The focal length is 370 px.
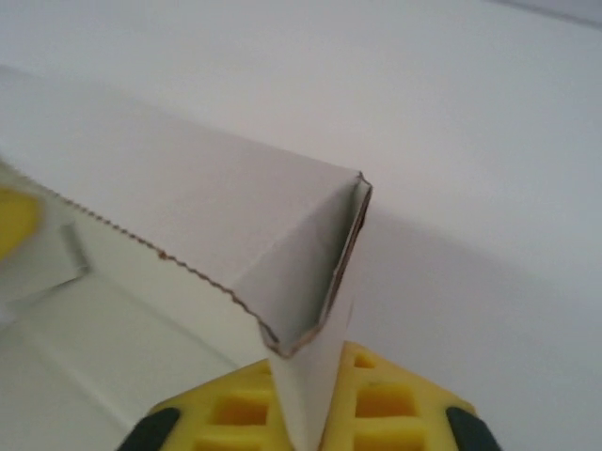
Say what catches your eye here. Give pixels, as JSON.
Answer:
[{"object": "paper box", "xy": [179, 189]}]

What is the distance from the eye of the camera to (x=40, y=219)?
15.7 centimetres

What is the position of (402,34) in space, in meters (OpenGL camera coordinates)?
(0.105, 0.202, -0.386)

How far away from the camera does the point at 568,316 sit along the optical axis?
22.4 cm

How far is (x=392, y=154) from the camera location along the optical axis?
29.8 cm

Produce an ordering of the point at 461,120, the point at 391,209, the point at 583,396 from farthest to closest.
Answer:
the point at 461,120 → the point at 391,209 → the point at 583,396

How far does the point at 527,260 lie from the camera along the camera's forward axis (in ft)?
0.803

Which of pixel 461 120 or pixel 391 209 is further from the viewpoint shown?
pixel 461 120

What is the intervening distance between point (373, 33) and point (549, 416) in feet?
1.204

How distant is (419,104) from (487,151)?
0.242 ft

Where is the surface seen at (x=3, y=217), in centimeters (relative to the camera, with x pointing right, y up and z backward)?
(-11.3, 0.3, -13.7)

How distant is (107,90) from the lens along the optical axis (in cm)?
35.2

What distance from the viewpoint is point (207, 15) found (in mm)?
417

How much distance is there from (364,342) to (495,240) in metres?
0.119

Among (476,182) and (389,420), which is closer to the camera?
(389,420)

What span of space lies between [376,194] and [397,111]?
3.73 inches

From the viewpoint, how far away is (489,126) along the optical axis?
12.27 inches

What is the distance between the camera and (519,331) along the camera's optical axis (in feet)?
0.723
